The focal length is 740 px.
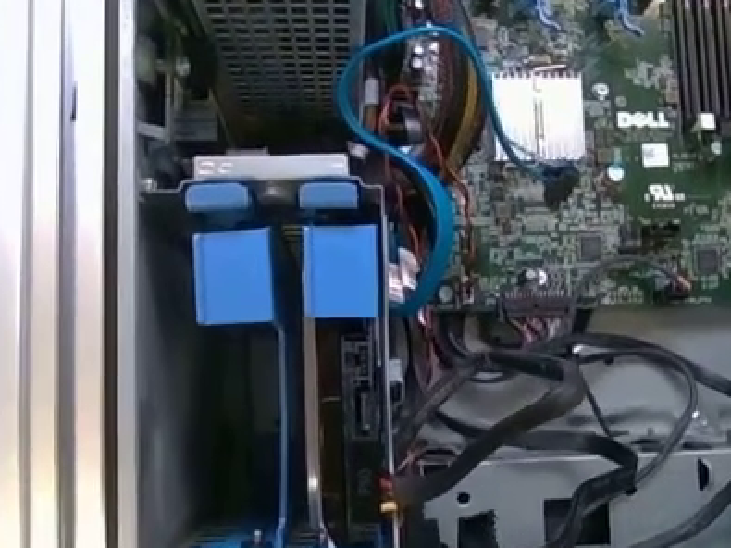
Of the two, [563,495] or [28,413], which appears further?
[28,413]

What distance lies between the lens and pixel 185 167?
0.228m

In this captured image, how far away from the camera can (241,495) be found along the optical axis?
0.326 m

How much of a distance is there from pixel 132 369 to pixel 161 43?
0.344ft

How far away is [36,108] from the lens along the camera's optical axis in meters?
0.364

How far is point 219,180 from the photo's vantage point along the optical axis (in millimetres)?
209

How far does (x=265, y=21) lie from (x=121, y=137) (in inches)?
2.66

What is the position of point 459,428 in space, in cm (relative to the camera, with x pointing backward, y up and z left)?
(-33.5, -7.2, -4.4)

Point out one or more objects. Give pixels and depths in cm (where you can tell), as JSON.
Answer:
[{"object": "disk", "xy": [346, 410], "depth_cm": 20.7}, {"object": "blue cable", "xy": [417, 167]}, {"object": "motherboard", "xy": [669, 152], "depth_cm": 36.1}]

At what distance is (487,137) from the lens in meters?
0.357

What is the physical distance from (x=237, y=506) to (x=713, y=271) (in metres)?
0.250

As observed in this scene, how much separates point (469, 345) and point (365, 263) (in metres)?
0.152

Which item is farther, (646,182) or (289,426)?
(646,182)

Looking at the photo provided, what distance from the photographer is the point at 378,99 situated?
331 millimetres

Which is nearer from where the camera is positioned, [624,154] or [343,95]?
[343,95]

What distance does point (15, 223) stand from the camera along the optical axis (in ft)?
1.156

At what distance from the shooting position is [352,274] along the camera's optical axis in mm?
208

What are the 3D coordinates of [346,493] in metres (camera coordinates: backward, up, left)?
(-0.201, -0.061, 0.005)
